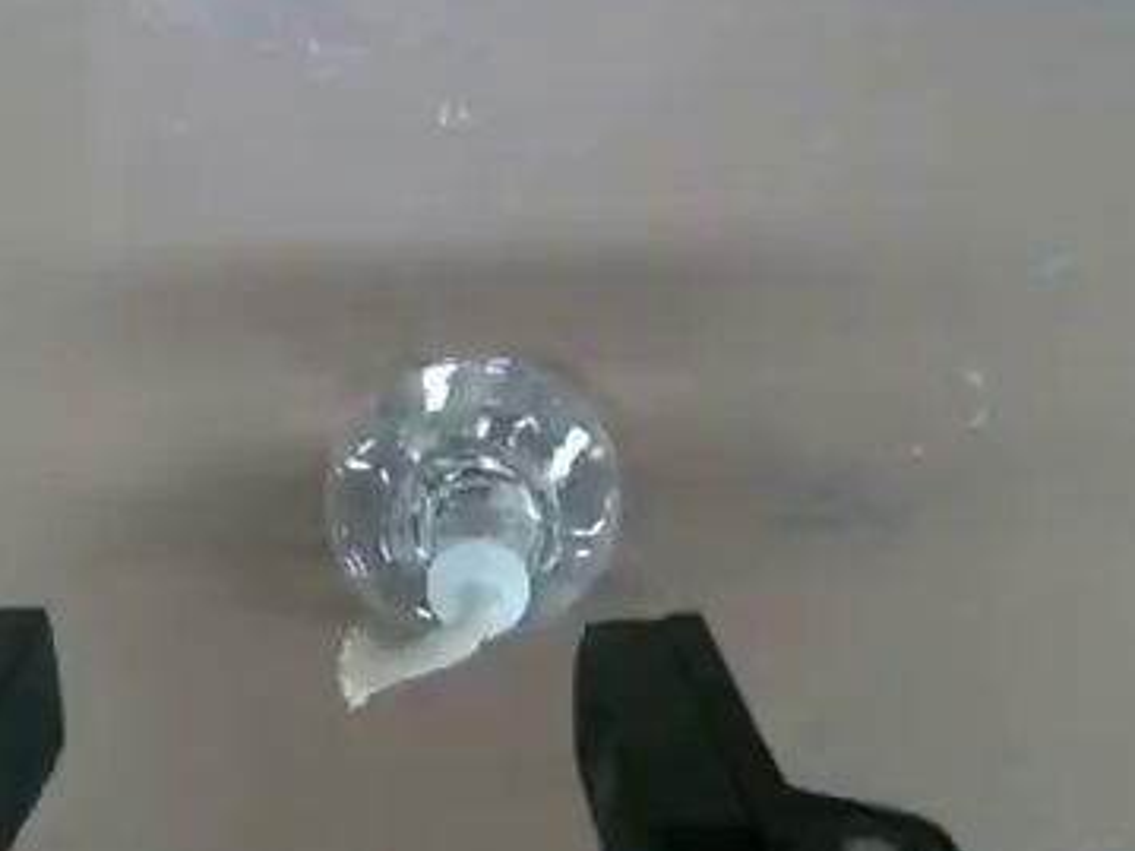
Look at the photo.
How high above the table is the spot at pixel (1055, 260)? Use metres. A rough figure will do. Approx. 0.00 metres.
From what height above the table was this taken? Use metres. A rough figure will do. Approx. 0.35 metres.
